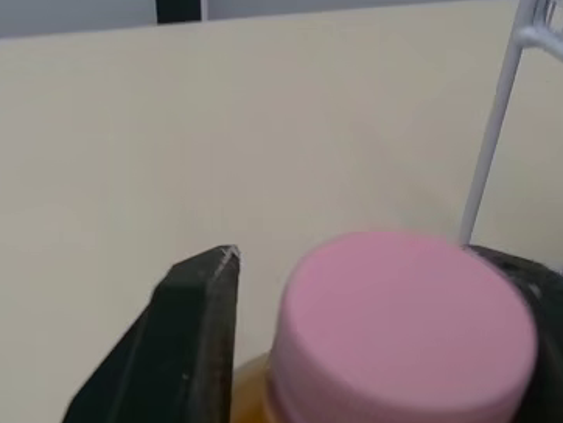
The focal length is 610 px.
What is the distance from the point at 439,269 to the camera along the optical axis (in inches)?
2.72

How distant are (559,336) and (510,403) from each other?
1.3 cm

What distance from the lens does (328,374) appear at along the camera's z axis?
0.06 m

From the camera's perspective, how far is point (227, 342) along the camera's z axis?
8.0 centimetres

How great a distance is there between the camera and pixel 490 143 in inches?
6.59

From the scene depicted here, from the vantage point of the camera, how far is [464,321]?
6.5 centimetres

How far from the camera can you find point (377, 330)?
0.07m

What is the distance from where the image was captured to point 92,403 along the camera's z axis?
0.07 metres

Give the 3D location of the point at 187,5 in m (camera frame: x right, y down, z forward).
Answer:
(-0.100, -0.221, 0.655)

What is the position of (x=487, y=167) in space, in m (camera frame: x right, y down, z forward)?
(0.058, -0.013, 0.171)

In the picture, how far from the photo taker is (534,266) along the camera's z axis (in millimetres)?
83

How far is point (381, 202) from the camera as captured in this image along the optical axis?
0.34 m

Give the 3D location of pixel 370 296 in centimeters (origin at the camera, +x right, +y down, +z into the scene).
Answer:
(1.0, 1.0, 6.9)
